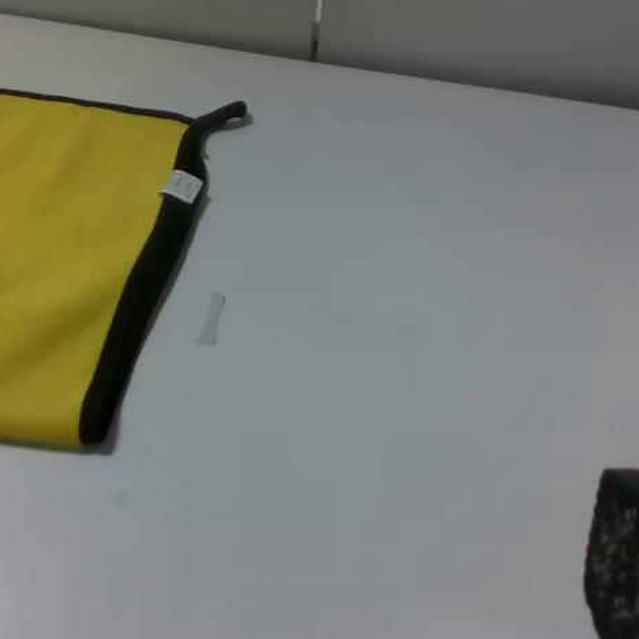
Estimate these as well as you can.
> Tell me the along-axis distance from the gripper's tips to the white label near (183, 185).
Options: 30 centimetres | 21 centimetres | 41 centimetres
41 centimetres
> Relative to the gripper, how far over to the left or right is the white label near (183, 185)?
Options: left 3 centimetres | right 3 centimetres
left 3 centimetres
